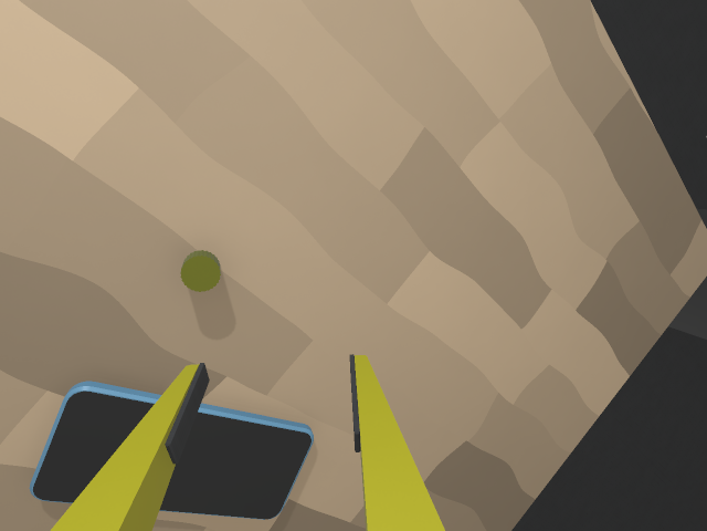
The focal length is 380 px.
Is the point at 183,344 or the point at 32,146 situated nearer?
the point at 32,146

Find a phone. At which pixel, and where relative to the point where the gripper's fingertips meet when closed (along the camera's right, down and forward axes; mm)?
(209, 469), offset (-53, 77, 59)

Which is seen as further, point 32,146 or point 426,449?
point 426,449

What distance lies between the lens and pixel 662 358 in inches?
64.44

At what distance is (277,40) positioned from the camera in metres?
0.194

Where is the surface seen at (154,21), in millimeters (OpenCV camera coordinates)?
(-92, -112, 175)

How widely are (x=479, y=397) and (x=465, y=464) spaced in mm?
60

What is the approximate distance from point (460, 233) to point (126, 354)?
21.4 centimetres

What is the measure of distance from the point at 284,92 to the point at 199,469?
22.0 centimetres

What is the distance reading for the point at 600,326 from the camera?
32.9 cm

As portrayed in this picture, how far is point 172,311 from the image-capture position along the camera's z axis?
207 mm

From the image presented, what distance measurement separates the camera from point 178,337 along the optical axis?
0.692 ft

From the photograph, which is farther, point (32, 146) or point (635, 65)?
point (635, 65)

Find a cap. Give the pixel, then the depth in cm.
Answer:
(200, 271), 19.3 cm

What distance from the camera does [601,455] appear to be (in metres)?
1.647

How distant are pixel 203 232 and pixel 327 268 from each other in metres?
0.073

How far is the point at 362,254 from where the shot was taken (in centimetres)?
23.7

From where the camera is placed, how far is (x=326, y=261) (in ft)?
0.756

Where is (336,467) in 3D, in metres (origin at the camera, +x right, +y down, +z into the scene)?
(-0.012, 0.142, 0.268)
